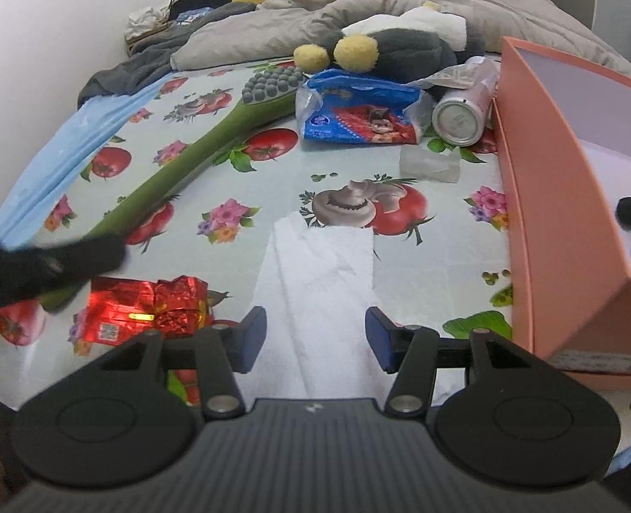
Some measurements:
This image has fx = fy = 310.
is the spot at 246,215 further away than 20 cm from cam yes
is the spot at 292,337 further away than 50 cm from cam no
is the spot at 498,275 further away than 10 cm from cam yes
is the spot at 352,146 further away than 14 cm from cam yes
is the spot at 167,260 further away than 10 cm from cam yes
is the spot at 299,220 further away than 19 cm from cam yes
